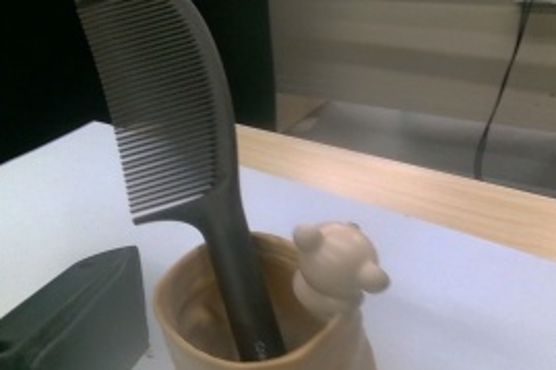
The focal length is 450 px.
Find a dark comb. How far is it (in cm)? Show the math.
Position in the image: (187, 162)
Edge pixels: (126, 189), (236, 159)
Span in the image = √((236 - 126)² + (189 - 159)²) = 114 px
Actual span ≈ 4.7 cm
Depth = focal length × actual span / span in the image = 450 × 4.7 / 114 = 18.6 cm
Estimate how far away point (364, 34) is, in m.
1.447
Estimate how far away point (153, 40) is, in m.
0.186
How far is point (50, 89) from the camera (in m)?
0.787
